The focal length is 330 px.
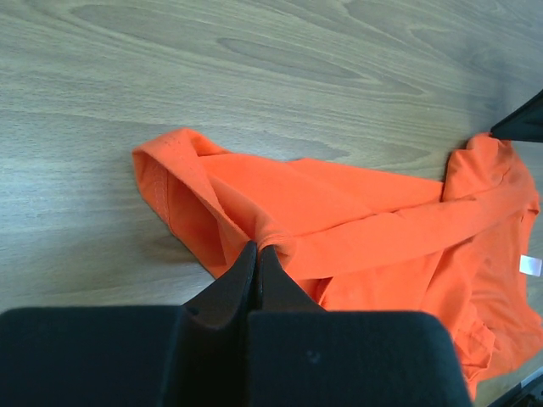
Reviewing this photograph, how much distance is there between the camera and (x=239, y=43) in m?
0.261

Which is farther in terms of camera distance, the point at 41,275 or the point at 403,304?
the point at 403,304

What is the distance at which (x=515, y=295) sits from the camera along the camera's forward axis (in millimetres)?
464

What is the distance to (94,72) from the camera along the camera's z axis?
7.99 inches

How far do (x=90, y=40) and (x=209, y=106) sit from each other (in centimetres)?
8.2

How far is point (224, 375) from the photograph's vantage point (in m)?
0.058

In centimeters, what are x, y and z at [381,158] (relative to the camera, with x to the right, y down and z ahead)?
(11.1, -5.2, 34.2)

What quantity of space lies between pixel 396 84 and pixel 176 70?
248 mm

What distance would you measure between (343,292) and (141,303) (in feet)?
0.561

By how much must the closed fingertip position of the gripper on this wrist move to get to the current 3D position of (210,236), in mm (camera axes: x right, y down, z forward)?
(-36, 3, 70)

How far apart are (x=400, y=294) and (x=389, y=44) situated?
0.270m

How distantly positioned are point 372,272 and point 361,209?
62mm

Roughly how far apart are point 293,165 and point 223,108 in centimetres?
7.1

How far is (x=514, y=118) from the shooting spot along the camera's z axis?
0.411 meters

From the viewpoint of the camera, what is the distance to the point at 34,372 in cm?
3.0

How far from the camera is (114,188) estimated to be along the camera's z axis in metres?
0.205

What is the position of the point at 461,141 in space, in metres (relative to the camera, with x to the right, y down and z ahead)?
(0.245, -0.088, 0.432)

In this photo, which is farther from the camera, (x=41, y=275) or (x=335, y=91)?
(x=335, y=91)

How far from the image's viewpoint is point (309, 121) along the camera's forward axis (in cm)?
29.3

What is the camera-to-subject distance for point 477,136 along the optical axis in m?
0.422

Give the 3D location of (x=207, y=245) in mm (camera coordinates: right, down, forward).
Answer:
(-44, 25, 221)

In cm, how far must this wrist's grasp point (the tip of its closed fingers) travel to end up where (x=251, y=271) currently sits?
4.2

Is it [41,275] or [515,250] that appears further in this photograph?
[515,250]

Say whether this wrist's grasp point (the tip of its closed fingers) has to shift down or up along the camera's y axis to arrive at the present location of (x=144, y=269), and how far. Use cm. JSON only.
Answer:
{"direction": "down", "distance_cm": 2.3}

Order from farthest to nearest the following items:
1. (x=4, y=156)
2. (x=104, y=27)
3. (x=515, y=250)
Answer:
(x=515, y=250) > (x=104, y=27) > (x=4, y=156)

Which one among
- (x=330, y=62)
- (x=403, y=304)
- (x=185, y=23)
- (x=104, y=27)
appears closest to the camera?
(x=104, y=27)

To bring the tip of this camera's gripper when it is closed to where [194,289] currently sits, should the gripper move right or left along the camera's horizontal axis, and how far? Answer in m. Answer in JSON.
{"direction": "left", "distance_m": 0.049}
